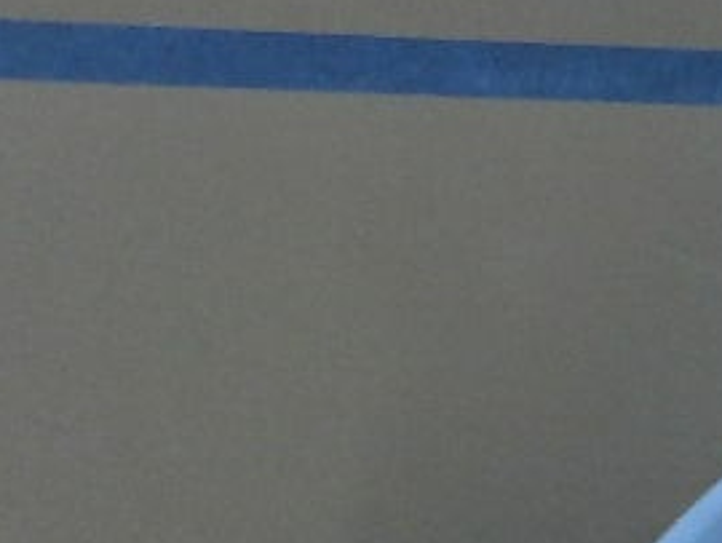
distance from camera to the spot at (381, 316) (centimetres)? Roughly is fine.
Roughly 19 centimetres
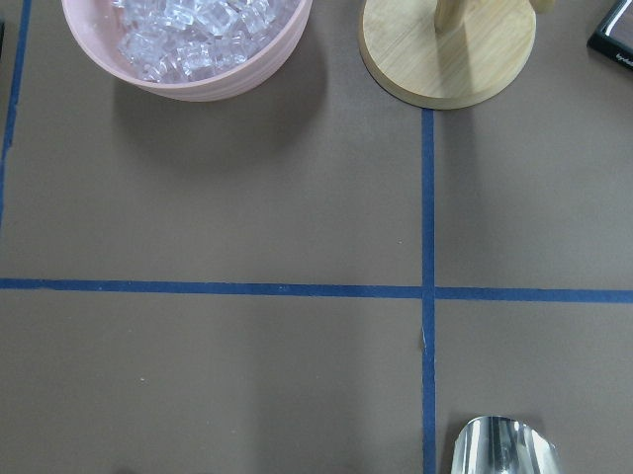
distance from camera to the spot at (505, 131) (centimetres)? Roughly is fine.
Roughly 38 centimetres
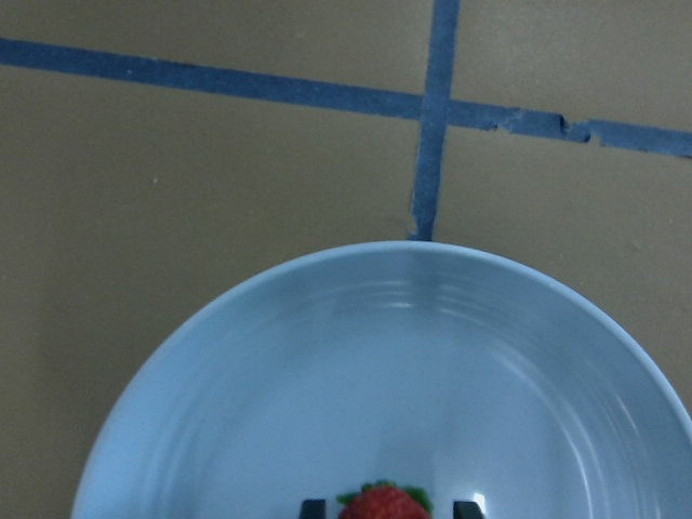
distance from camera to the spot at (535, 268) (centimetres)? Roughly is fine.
Roughly 18 centimetres
